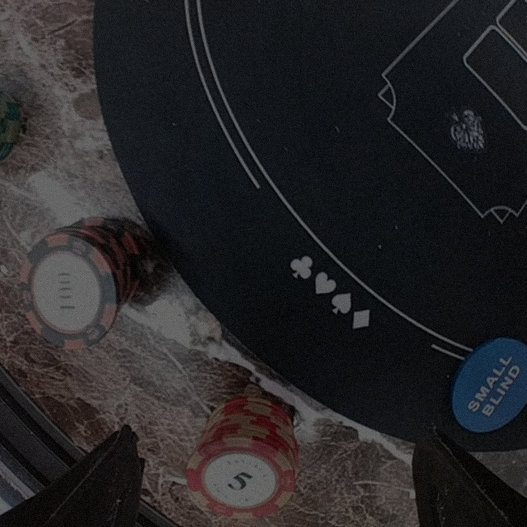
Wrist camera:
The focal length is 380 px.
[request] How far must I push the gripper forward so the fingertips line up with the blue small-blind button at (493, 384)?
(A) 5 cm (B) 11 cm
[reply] A
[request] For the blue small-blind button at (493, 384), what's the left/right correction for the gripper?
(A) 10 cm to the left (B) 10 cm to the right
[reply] B
